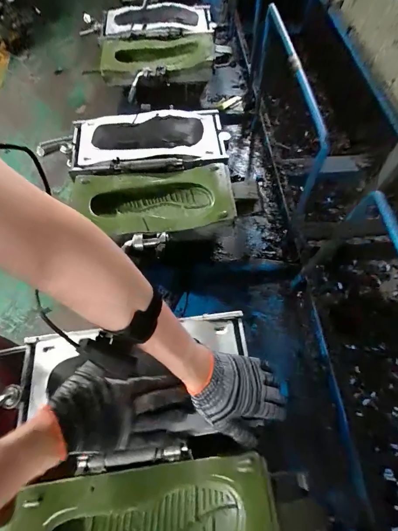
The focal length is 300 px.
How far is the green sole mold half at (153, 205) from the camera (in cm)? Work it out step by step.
Opposite edges: (71, 206), (232, 192)
True span ≈ 37.5 cm
Apparent span = √((232 − 71)² + (206 − 192)²) = 162 px
Depth = focal length × true span ÷ apparent span = 300 × 37.5 ÷ 162 = 69.4 cm
